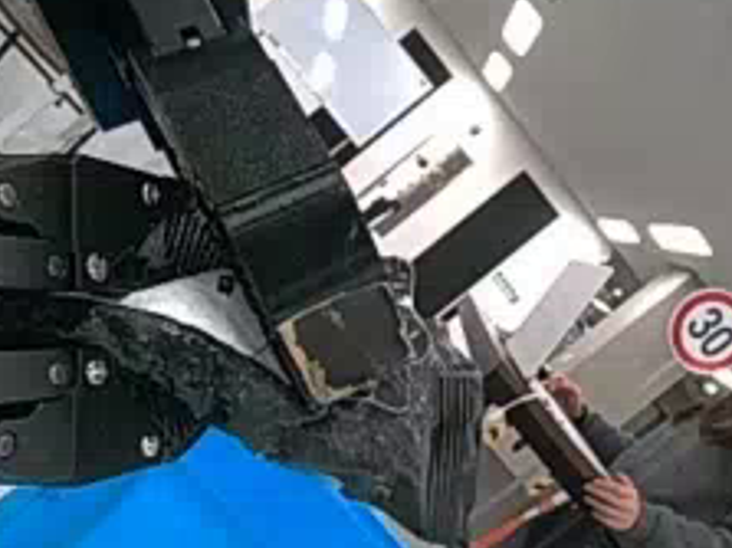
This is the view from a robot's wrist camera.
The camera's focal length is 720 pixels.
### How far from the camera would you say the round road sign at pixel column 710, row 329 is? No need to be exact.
3.6 m

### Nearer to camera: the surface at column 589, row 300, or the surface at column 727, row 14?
The surface at column 589, row 300

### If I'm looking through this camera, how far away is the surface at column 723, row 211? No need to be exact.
4.6 m

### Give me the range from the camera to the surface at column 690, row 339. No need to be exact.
3.6 m

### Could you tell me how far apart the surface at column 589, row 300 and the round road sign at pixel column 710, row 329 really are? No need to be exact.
2.6 m

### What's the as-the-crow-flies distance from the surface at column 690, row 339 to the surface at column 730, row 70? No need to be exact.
1.4 m

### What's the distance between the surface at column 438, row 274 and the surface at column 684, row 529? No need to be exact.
6.1 m

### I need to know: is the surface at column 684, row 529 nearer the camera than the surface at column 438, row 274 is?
Yes

